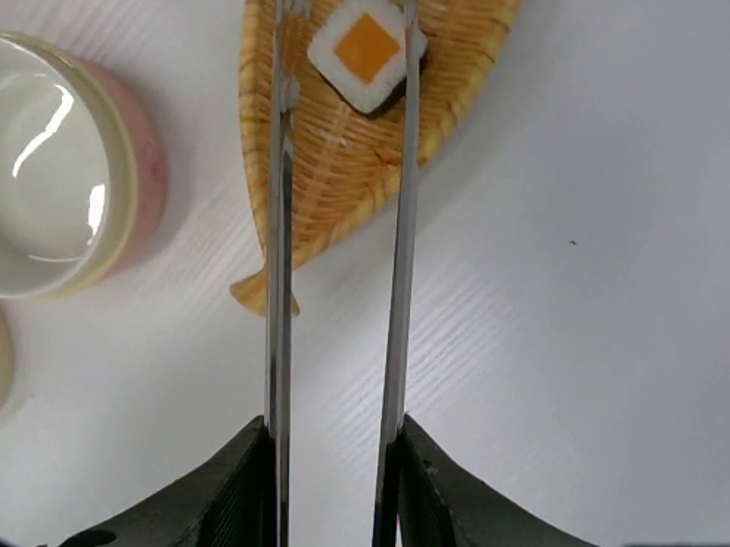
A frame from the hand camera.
For someone behind the camera facing the same way, is the pink tier @ [140, 167] on their right-hand side?
Answer:
no
If I'm looking into the lens and want the pink tier @ [140, 167] moved next to the white sushi-like roll @ [367, 44], do I move it to my left or right?
Answer:
left
